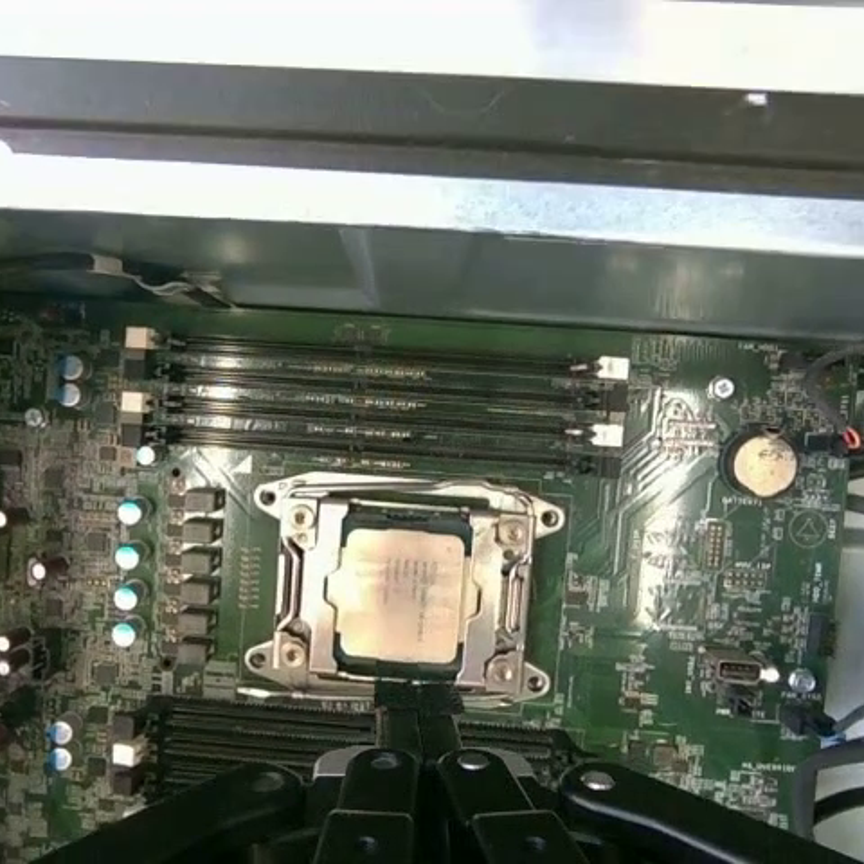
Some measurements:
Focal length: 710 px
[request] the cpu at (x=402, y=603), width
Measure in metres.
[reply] 0.046
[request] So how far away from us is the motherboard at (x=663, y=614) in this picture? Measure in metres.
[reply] 0.239
